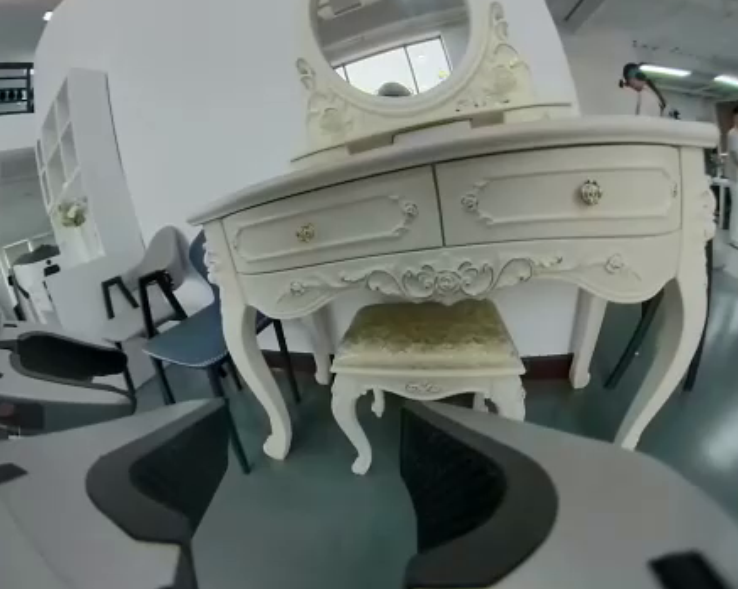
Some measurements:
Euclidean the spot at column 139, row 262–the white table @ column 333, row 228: 128 cm
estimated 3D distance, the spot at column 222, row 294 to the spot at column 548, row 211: 59 cm
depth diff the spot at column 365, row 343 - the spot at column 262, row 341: -59 cm
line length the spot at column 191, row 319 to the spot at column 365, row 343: 66 cm
